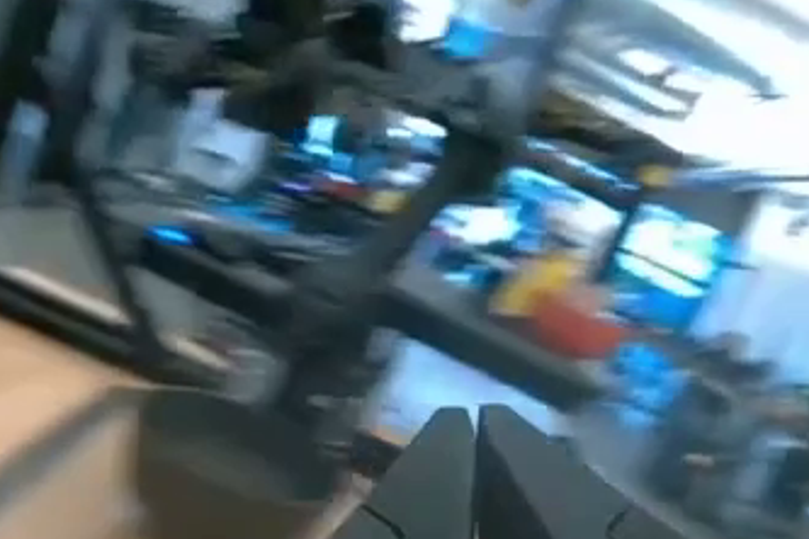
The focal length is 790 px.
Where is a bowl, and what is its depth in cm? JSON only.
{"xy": [229, 525], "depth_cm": 45.6}
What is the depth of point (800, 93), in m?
4.661
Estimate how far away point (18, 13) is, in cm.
69.5
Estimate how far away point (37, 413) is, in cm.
59.3
